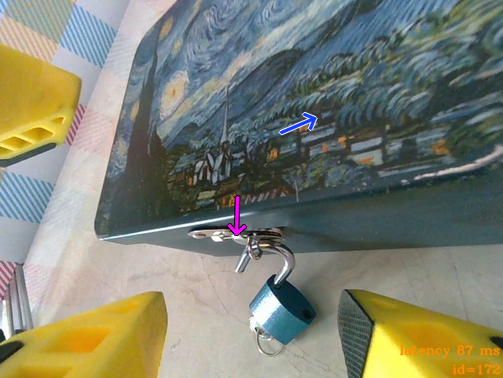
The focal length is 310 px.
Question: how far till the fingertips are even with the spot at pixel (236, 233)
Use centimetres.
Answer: 1.8

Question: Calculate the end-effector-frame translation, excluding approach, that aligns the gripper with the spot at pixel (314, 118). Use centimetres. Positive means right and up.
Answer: 1.5, 5.5

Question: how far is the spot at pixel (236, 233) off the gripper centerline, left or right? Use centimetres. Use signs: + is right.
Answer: -0.5

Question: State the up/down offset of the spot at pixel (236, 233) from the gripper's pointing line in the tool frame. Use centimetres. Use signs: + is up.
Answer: 1.4

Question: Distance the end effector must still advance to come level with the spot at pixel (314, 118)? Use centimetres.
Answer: 0.7

